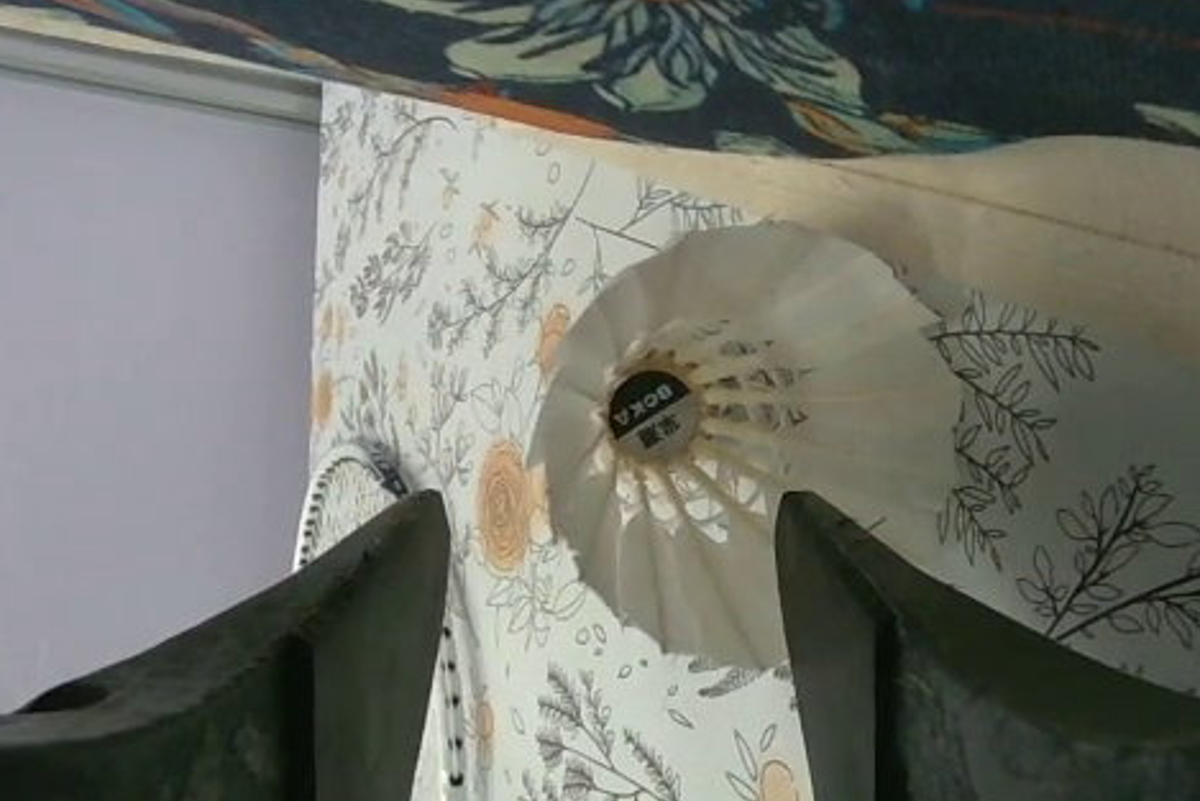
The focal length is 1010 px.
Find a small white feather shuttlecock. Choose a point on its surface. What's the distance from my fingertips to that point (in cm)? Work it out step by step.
Where the fingertips would meet: pixel (604, 523), depth ≈ 14.9 cm
Small white feather shuttlecock: pixel (750, 367), depth ≈ 15.6 cm
Forward = object depth − fingertip depth = 15.6 − 14.9 = 0.7 cm
Right of the fingertips ≈ 2.3 cm
Down from the fingertips ≈ -2.3 cm
Total distance = √(forward² + right² + down²) = √(0.7² + 2.3² + (-2.3)²) = 3.3 cm
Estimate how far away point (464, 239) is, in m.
0.340
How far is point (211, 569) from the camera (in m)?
0.534
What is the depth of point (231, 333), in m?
0.551
